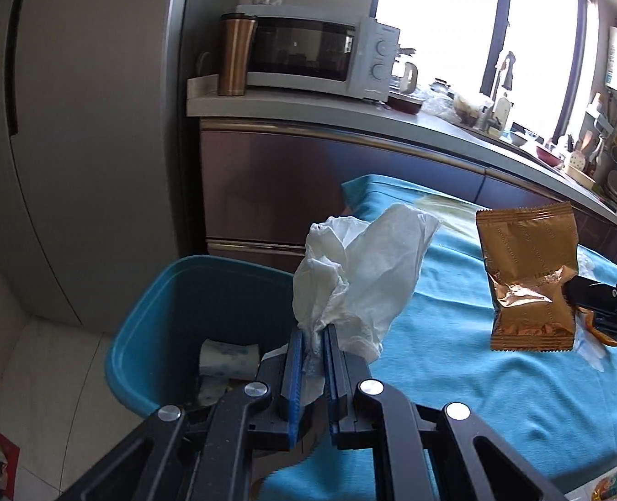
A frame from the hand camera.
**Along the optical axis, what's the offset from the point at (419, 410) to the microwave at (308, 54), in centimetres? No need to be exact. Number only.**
54

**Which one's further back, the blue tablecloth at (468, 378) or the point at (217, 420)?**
blue tablecloth at (468, 378)

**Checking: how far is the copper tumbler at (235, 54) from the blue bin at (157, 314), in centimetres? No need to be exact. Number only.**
54

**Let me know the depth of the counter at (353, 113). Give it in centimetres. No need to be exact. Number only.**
55

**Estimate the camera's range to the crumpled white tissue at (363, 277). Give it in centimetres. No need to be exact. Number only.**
13

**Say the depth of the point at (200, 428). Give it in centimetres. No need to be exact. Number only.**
6

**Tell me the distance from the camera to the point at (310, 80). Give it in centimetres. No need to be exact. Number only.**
65

